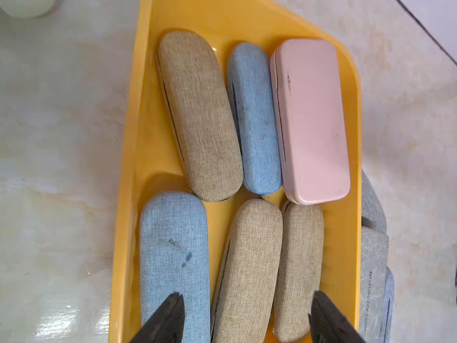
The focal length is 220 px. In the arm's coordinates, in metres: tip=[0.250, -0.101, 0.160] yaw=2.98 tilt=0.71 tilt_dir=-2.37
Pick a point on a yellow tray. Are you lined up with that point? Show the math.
Yellow tray: pixel (229, 21)
Going straight down, the gripper lands at: (187, 257)
Gap right in the picture ≈ 0.038 m
Gap up in the picture ≈ 0.216 m
Picture right, in the arm's axes = (cos(yaw), sin(yaw)) = (cos(2.98), sin(2.98)) = (-0.987, 0.161)
Picture up, in the arm's axes = (-sin(yaw), cos(yaw)) = (-0.161, -0.987)
Move = gap right * picture right + gap up * picture up = 0.038 * (-0.987, 0.161) + 0.216 * (-0.161, -0.987) = (-0.072, -0.207) m
New position = tip + move = (0.250, -0.101) + (-0.072, -0.207) = (0.178, -0.308) m
Length of the move = sqrt((-0.072)^2 + (-0.207)^2) = 0.219 m
Lined up (within 0.02 m)? 0.219 >= 0.02, so no
